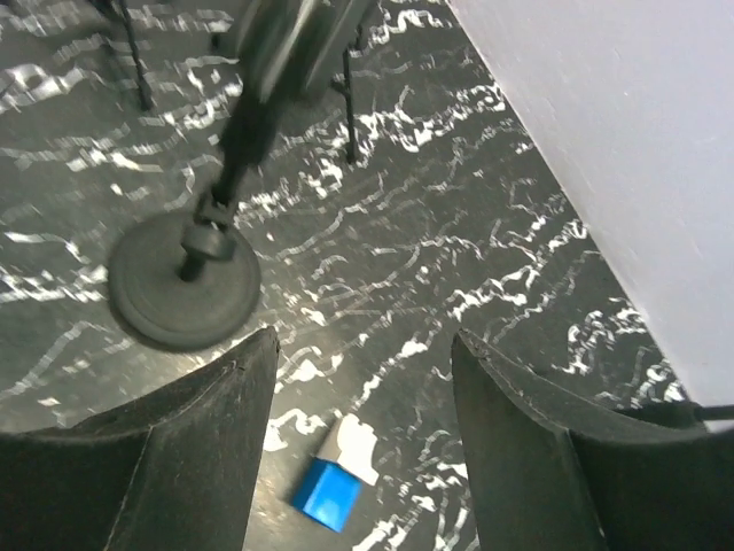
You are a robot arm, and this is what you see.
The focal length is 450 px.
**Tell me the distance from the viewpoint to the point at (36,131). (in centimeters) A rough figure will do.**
It's 34cm away.

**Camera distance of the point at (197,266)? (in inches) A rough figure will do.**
Approximately 13in.

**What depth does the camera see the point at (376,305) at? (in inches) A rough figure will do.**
The point at (376,305) sits about 17in away.

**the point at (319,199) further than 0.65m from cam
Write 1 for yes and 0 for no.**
0

